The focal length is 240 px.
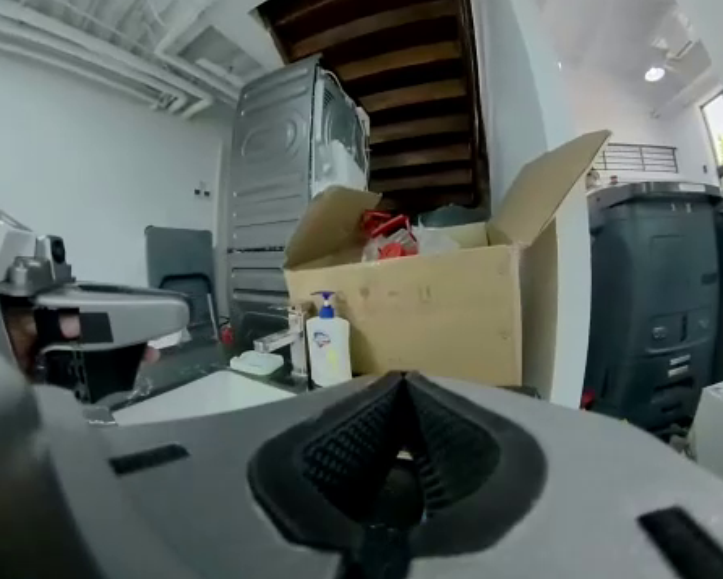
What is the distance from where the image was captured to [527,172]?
584mm

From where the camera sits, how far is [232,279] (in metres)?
1.088

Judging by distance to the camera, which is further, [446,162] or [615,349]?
[446,162]

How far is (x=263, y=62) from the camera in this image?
1421 millimetres

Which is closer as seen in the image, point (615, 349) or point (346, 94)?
point (615, 349)

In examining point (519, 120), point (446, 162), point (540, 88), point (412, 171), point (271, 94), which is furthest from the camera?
point (412, 171)

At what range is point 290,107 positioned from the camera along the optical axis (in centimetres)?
84.6

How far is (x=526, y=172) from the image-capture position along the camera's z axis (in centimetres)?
60.7

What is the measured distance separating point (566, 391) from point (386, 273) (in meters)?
0.634

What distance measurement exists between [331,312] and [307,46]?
73.16 inches

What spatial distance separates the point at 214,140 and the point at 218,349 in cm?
261.1

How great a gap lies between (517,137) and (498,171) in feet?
2.426

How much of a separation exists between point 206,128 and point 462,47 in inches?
100.94

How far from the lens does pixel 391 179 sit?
7.276ft

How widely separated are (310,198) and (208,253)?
6.203 feet

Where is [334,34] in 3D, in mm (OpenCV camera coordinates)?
(-250, -1630, 1106)

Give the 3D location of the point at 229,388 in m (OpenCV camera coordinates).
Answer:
(-0.302, 0.228, 0.529)

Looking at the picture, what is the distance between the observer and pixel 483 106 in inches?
58.78

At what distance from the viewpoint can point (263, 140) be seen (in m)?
0.922

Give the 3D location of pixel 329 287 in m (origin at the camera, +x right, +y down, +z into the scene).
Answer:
(-0.069, -0.003, 0.537)

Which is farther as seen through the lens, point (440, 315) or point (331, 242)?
point (331, 242)

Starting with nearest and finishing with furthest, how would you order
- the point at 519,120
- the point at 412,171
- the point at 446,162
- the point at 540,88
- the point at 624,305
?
the point at 540,88
the point at 624,305
the point at 519,120
the point at 446,162
the point at 412,171

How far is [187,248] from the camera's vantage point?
2.066 m
